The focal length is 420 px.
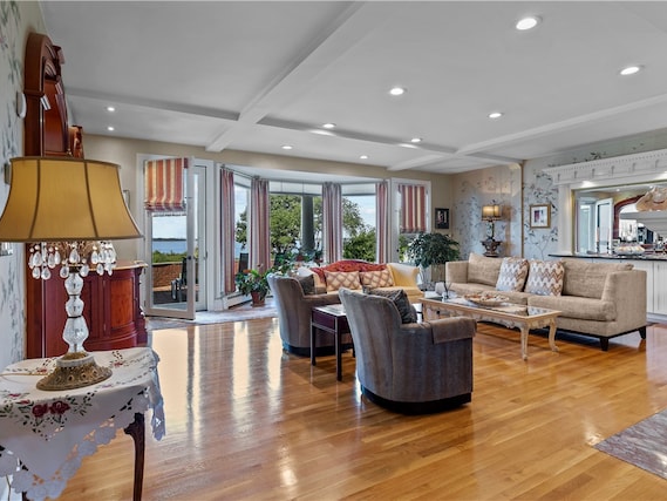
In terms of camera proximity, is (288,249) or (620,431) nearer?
(620,431)

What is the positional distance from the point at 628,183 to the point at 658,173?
46 centimetres

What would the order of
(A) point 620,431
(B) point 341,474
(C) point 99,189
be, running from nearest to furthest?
(C) point 99,189 < (B) point 341,474 < (A) point 620,431

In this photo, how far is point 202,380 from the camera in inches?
137

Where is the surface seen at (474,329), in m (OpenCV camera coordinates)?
(0.98, 0.54, 2.90)

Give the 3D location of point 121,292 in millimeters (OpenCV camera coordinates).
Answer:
(-2151, 427, 4258)

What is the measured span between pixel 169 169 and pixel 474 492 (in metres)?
5.61

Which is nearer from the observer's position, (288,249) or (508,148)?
(508,148)

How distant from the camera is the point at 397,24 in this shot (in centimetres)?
286

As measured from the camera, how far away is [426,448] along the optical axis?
2.33 meters

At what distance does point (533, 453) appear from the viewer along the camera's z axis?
2272 mm

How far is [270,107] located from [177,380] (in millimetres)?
2754

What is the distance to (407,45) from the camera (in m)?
3.16

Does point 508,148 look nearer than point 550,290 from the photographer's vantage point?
No

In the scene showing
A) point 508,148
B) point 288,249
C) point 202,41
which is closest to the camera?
point 202,41

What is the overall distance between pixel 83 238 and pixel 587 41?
3.57 m

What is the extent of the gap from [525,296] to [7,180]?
5094 mm

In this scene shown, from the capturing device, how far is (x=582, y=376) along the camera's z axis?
351 cm

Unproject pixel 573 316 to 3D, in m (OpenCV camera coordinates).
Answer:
(2.61, 0.71, 4.52)

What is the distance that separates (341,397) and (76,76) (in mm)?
3596

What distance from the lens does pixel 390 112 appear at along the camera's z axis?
4890 mm

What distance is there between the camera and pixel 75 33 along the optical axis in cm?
301

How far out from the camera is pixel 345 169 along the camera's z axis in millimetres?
7936
